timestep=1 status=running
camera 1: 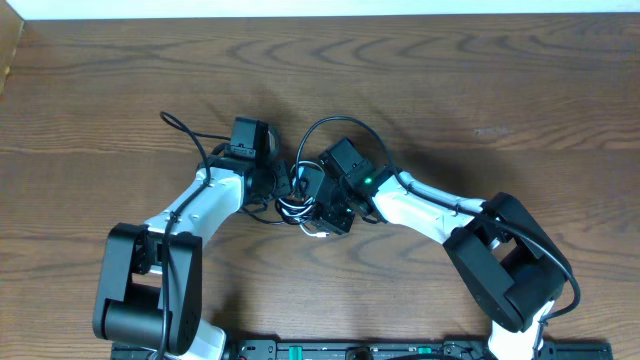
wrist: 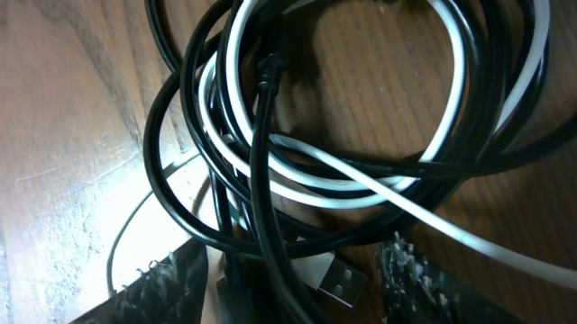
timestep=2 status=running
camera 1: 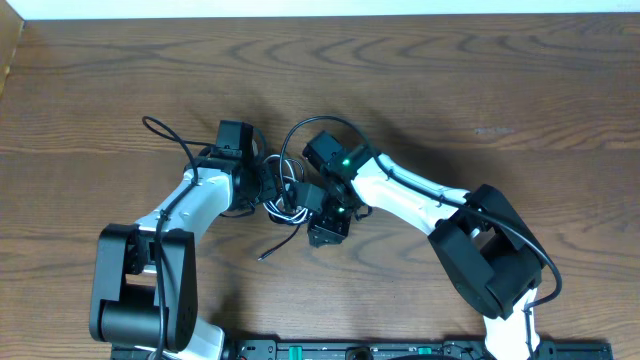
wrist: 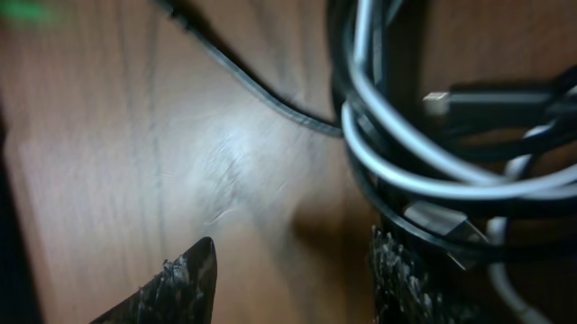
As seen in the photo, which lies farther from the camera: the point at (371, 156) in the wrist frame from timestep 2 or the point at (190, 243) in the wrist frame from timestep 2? The point at (190, 243) in the wrist frame from timestep 2
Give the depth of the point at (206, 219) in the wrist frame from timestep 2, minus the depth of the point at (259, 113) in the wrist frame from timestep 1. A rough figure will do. 0.05 m
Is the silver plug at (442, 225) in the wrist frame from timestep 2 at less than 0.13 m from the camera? Yes
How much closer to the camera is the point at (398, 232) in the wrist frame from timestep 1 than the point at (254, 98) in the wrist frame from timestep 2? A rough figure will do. 0.03 m
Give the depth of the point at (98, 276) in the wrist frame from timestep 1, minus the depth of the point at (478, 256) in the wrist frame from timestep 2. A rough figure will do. 0.03 m
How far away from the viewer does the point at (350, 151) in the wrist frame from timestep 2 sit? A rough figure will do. 0.10 m
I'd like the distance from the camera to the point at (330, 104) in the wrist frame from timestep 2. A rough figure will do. 0.11 m
